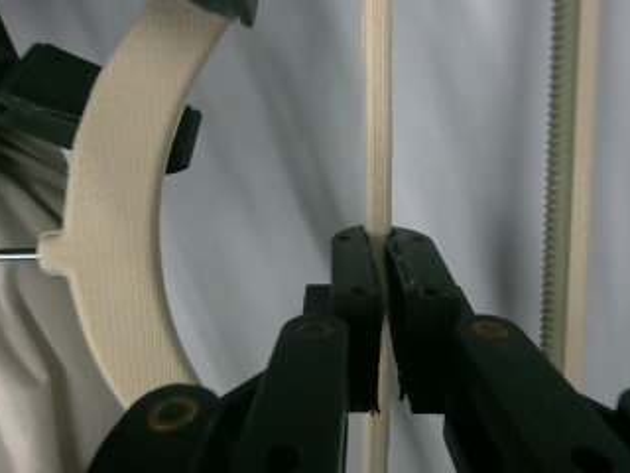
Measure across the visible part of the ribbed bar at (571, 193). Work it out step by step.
Physical span ≈ 1.2 cm
Endpoints: (548, 192), (589, 194)
Span in pixels = √((589 − 548)² + (194 − 192)²) = 41 px
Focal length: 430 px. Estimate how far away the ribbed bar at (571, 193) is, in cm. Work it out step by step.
Depth = focal length × physical span ÷ span in pixels = 430 × 1.2 ÷ 41 = 12.6 cm
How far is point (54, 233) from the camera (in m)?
0.075
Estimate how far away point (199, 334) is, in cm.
18.8
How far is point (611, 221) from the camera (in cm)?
13.7
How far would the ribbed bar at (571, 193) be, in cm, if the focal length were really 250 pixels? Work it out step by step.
Depth = focal length × physical span ÷ span in pixels = 250 × 1.2 ÷ 41 = 7.3 cm
